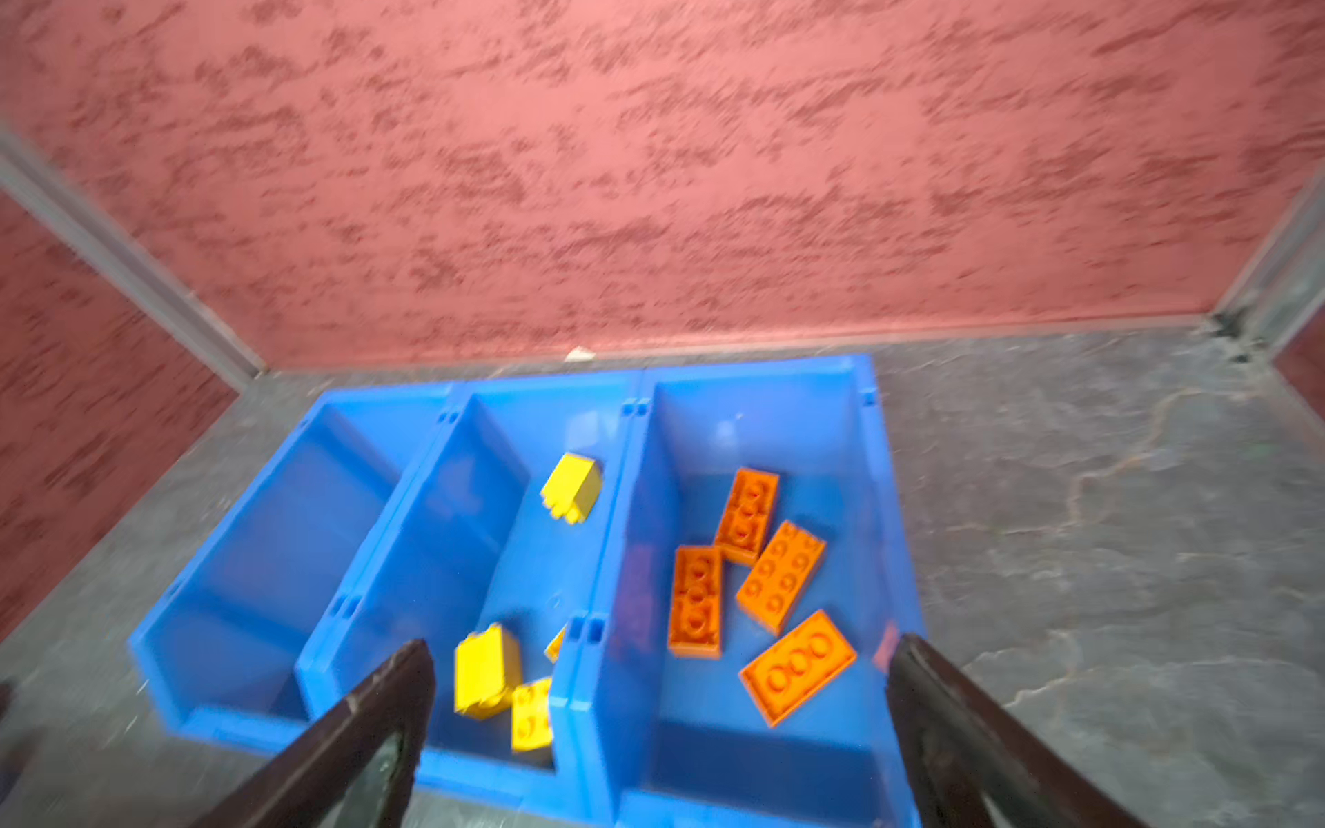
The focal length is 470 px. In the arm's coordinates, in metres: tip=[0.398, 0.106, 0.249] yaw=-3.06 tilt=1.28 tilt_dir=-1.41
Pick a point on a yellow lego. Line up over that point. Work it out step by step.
Yellow lego: pixel (490, 674)
Where the gripper would land: (758, 824)
Offset right in the picture ≈ -0.161 m
Offset up in the picture ≈ 0.073 m
Picture right, in the arm's axes = (cos(yaw), sin(yaw)) = (cos(-3.06), sin(-3.06)) = (-0.997, -0.082)
Picture up, in the arm's axes = (-sin(yaw), cos(yaw)) = (0.082, -0.997)
Move = offset right × picture right + offset up × picture up = -0.161 × (-0.997, -0.082) + 0.073 × (0.082, -0.997) = (0.167, -0.060) m
Target = tip + move = (0.398, 0.106) + (0.167, -0.060) = (0.565, 0.046) m
Distance to move = √(0.167² + (-0.060)²) = 0.177 m
Lined up already (within 0.02 m)? 0.177 ≥ 0.02, so no
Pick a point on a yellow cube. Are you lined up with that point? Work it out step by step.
Yellow cube: pixel (531, 726)
Where the gripper would land: (758, 824)
Offset right in the picture ≈ -0.121 m
Offset up in the picture ≈ 0.041 m
Picture right, in the arm's axes = (cos(yaw), sin(yaw)) = (cos(-3.06), sin(-3.06)) = (-0.997, -0.082)
Picture up, in the arm's axes = (-sin(yaw), cos(yaw)) = (0.082, -0.997)
Move = offset right × picture right + offset up × picture up = -0.121 × (-0.997, -0.082) + 0.041 × (0.082, -0.997) = (0.124, -0.031) m
Target = tip + move = (0.398, 0.106) + (0.124, -0.031) = (0.522, 0.075) m
Distance to move = √(0.124² + (-0.031)²) = 0.128 m
Lined up (within 0.02 m)? 0.128 ≥ 0.02, so no
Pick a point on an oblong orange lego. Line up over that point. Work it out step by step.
Oblong orange lego: pixel (696, 579)
Where the gripper would land: (758, 824)
Offset right in the picture ≈ -0.020 m
Offset up in the picture ≈ 0.122 m
Picture right, in the arm's axes = (cos(yaw), sin(yaw)) = (cos(-3.06), sin(-3.06)) = (-0.997, -0.082)
Picture up, in the arm's axes = (-sin(yaw), cos(yaw)) = (0.082, -0.997)
Move = offset right × picture right + offset up × picture up = -0.020 × (-0.997, -0.082) + 0.122 × (0.082, -0.997) = (0.030, -0.120) m
Target = tip + move = (0.398, 0.106) + (0.030, -0.120) = (0.428, -0.014) m
Distance to move = √(0.030² + (-0.120)²) = 0.124 m
Lined up already (within 0.02 m)? 0.124 ≥ 0.02, so no
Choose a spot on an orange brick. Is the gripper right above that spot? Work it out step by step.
Orange brick: pixel (807, 659)
Where the gripper would land: (758, 824)
Offset right in the picture ≈ 0.043 m
Offset up in the picture ≈ 0.070 m
Picture right, in the arm's axes = (cos(yaw), sin(yaw)) = (cos(-3.06), sin(-3.06)) = (-0.997, -0.082)
Picture up, in the arm's axes = (-sin(yaw), cos(yaw)) = (0.082, -0.997)
Move = offset right × picture right + offset up × picture up = 0.043 × (-0.997, -0.082) + 0.070 × (0.082, -0.997) = (-0.037, -0.073) m
Target = tip + move = (0.398, 0.106) + (-0.037, -0.073) = (0.361, 0.033) m
Distance to move = √((-0.037)² + (-0.073)²) = 0.082 m
Lined up (within 0.02 m)? 0.082 ≥ 0.02, so no
